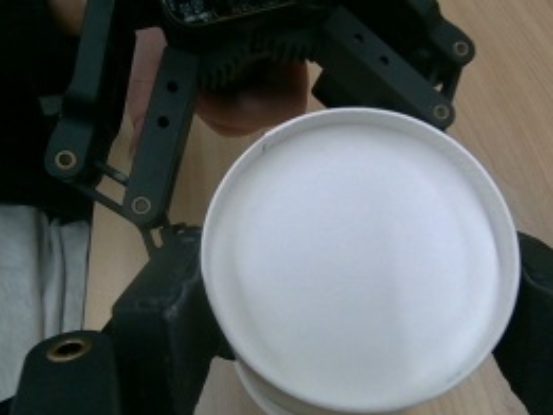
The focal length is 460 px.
Check whether the width of the white paper cup @ 363,261 is under 20 millimeters. (yes/no)
no
